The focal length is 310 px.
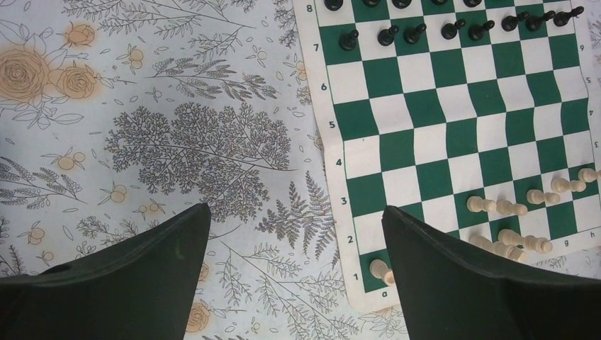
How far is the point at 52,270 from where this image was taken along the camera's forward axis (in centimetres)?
7.3

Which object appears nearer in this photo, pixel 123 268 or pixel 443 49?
pixel 123 268

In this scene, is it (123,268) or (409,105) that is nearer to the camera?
(123,268)

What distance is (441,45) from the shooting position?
0.309 metres

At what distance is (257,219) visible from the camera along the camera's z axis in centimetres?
27.6

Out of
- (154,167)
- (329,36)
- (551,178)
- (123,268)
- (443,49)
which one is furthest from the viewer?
(551,178)

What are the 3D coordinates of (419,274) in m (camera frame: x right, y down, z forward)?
(0.041, 0.035, 0.106)

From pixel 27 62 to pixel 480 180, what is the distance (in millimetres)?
424

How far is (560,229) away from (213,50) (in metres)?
0.410

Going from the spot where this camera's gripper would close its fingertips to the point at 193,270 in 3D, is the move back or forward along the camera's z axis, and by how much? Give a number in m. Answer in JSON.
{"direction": "back", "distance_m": 0.025}

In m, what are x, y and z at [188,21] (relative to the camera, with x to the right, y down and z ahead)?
(-0.100, -0.133, 0.265)

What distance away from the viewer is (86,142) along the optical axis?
0.820 feet

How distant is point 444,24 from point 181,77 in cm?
26.5

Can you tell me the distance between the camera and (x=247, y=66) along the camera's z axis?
0.900ft

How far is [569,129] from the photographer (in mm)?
338

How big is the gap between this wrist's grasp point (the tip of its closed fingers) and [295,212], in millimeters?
134

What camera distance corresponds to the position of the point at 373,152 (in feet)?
0.964

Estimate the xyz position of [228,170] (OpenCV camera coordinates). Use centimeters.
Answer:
(-6.6, -0.3, 27.1)

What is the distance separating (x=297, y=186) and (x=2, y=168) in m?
0.237

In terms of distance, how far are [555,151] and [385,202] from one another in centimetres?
21.1

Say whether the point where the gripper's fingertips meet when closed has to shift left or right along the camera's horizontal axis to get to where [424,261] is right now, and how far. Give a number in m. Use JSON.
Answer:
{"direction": "right", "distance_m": 0.043}

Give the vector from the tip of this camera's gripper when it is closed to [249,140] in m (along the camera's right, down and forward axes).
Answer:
(-0.045, -0.048, 0.125)

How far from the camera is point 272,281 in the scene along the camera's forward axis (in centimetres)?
27.8

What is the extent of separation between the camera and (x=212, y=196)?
0.269 meters

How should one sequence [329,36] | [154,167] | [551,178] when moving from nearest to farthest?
[154,167], [329,36], [551,178]

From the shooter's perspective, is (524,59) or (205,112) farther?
(524,59)

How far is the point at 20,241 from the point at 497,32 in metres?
0.486
